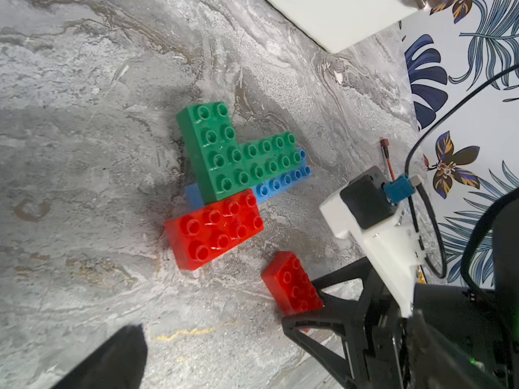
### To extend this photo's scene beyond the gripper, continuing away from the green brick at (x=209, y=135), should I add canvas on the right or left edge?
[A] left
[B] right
B

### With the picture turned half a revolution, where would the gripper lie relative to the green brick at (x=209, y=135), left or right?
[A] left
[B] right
A

